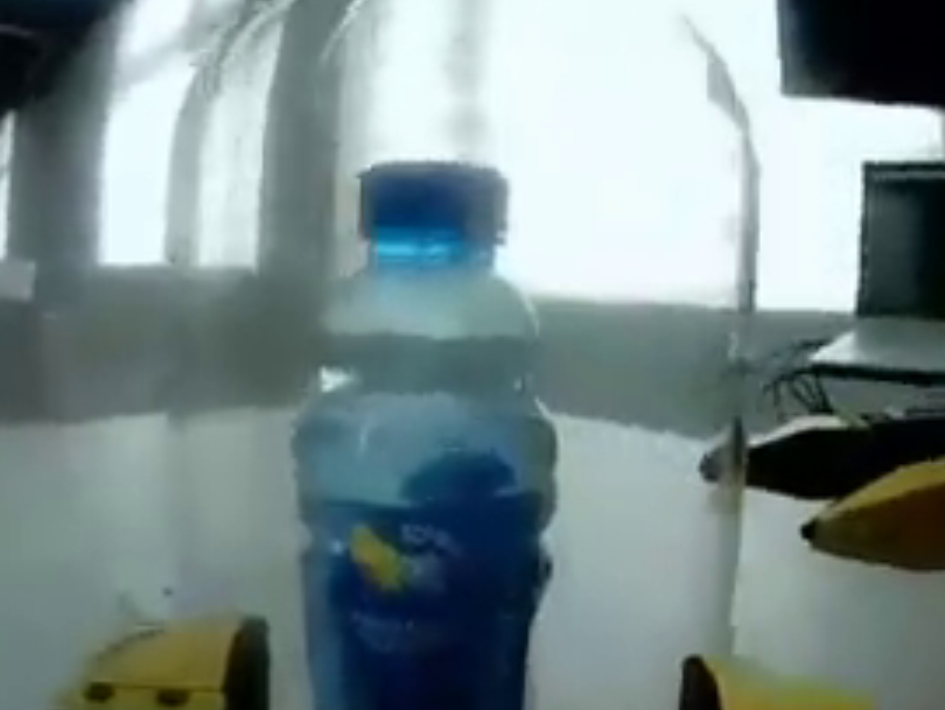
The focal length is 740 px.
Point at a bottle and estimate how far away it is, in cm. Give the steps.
Position in the image: (425, 435)
Opposite edges: (306, 521), (547, 521)
Size in pixels = 547 - 306 = 241 px
Real size ~ 5.9 cm
Distance from the camera = focal length * real size / size in pixels = 740 * 5.9 / 241 = 18.1 cm
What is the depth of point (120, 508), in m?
0.570
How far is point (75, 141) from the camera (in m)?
4.574
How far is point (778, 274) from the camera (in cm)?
139.1
